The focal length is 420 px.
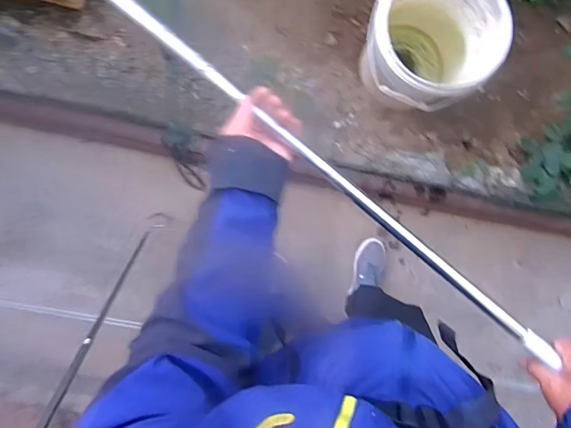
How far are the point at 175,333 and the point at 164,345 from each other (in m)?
0.013

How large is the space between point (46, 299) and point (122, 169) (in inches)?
18.62

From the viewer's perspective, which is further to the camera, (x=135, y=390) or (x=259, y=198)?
(x=259, y=198)

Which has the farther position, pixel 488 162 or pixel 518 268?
pixel 518 268

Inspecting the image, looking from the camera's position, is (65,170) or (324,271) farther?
(324,271)

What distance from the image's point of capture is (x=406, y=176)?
1.251 m

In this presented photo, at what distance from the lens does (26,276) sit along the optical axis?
1.382 metres

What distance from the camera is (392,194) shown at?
1321 millimetres

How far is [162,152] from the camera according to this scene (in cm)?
125.7

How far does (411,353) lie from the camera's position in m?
0.374

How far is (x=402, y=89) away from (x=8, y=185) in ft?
4.001

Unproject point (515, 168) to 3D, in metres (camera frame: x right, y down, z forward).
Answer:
(0.714, -0.145, 1.249)

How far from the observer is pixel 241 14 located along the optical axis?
122.7cm

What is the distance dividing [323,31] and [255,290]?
106.0 centimetres

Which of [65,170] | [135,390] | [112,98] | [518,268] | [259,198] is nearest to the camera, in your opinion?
[135,390]

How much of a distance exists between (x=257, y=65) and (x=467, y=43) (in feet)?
1.976

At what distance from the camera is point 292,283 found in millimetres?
1567

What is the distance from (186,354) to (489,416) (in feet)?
0.854

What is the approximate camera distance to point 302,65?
1232 mm

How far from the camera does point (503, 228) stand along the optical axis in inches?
55.68

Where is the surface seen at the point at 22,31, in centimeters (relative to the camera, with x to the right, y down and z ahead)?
(-73.9, -52.1, 118.8)

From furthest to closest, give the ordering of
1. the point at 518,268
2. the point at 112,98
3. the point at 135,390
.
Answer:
the point at 518,268, the point at 112,98, the point at 135,390

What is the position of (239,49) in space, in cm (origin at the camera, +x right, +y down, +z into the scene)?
(-13.3, -49.0, 121.3)
